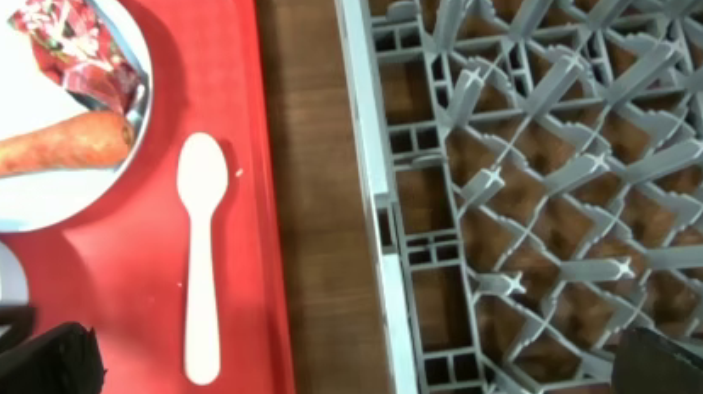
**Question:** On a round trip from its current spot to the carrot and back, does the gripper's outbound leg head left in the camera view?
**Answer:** Yes

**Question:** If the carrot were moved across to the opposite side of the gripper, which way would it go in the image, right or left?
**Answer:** Right

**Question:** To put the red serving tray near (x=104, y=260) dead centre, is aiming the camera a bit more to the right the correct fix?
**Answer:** No

